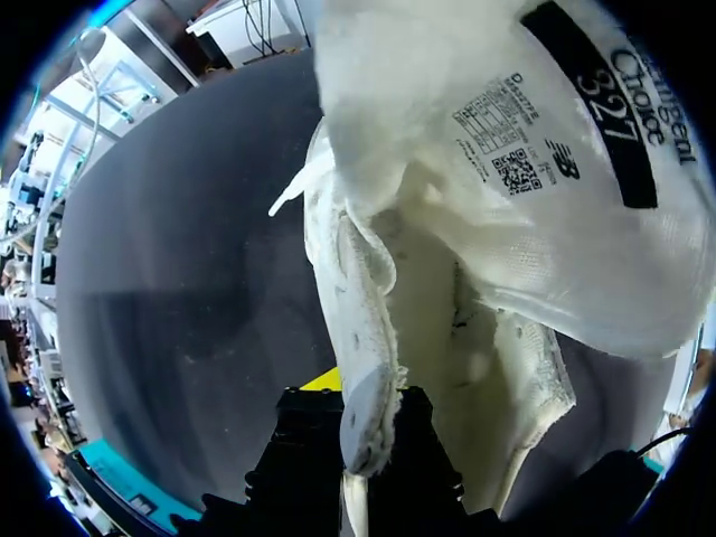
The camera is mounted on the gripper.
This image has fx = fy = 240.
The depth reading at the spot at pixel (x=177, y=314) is 6.8in.
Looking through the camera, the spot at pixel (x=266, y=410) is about 6.2in away.
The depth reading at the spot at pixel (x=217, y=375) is 6.5in.
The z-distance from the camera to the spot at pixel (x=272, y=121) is 7.1in.
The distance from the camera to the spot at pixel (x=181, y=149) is 7.5in.
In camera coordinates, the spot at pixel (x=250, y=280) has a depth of 6.6in.
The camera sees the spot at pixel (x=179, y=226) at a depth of 7.1in.
